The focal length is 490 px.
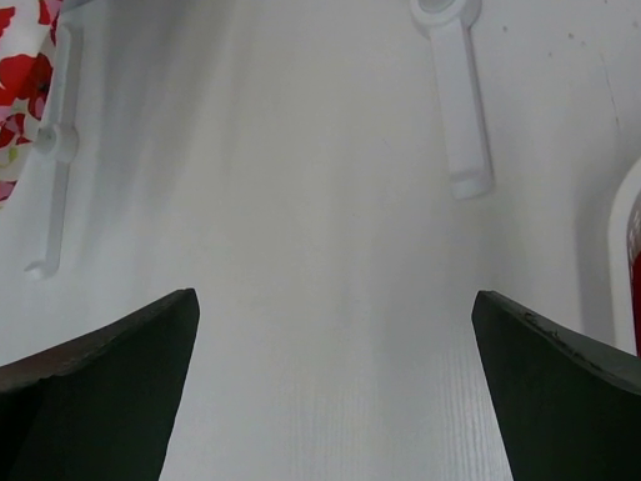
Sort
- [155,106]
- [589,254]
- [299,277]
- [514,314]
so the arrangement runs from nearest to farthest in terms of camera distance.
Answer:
1. [514,314]
2. [589,254]
3. [299,277]
4. [155,106]

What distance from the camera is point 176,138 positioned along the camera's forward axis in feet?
1.912

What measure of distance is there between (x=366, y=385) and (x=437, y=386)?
61mm

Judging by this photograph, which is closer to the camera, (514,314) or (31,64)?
(514,314)

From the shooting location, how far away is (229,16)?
1.912 feet

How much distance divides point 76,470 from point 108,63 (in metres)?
0.698

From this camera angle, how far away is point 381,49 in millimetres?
480

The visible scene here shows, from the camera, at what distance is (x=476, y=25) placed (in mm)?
438

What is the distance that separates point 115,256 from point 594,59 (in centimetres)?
53.2

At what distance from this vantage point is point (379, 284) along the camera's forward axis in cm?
43.2

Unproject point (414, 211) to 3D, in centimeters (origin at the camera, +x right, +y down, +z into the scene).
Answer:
(7.9, -2.6, 43.1)

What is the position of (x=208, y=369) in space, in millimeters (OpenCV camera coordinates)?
(-115, 128, 497)

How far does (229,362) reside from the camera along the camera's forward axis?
486mm

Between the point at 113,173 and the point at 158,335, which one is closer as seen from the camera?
the point at 158,335

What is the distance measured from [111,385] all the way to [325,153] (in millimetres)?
406

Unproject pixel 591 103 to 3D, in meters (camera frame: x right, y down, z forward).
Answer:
(0.213, -0.109, 0.383)

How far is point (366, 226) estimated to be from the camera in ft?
1.472

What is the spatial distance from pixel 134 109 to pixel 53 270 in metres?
0.231

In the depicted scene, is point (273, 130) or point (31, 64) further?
point (273, 130)

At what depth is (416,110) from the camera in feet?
1.477

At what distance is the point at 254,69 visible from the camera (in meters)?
0.549

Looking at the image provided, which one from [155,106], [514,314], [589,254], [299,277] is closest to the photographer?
[514,314]

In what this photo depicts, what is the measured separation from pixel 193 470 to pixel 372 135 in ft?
1.203
